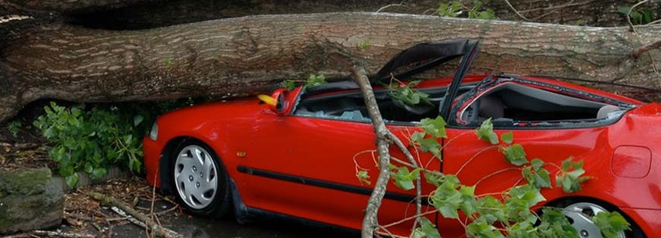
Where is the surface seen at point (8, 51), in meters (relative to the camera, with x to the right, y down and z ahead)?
(-2.62, -0.55, 6.79)

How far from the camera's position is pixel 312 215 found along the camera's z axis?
5.32 metres

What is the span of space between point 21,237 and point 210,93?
5.86 ft

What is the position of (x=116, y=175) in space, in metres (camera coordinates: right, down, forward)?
(-1.76, 0.47, 6.85)

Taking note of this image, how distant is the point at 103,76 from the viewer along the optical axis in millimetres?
6545

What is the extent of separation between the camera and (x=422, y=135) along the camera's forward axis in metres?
4.59

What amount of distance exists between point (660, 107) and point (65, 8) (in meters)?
4.60

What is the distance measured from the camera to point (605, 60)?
5.64 meters

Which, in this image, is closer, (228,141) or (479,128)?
(479,128)

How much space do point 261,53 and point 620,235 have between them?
2982 mm

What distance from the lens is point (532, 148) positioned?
4414mm

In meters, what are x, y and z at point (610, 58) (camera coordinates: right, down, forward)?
(1.90, -0.41, 5.64)

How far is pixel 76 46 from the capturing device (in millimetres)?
6702

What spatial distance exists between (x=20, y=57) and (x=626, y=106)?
4709 millimetres

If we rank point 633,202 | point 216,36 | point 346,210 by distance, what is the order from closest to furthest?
point 633,202 → point 346,210 → point 216,36

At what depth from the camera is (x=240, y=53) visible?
6204 millimetres

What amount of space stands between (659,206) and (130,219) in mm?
3496

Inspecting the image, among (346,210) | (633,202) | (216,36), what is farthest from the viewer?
(216,36)

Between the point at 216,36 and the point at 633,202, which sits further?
the point at 216,36

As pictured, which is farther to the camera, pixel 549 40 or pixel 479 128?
pixel 549 40

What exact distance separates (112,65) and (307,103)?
1892mm

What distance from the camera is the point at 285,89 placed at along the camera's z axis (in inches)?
224

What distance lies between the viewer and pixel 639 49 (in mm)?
5571
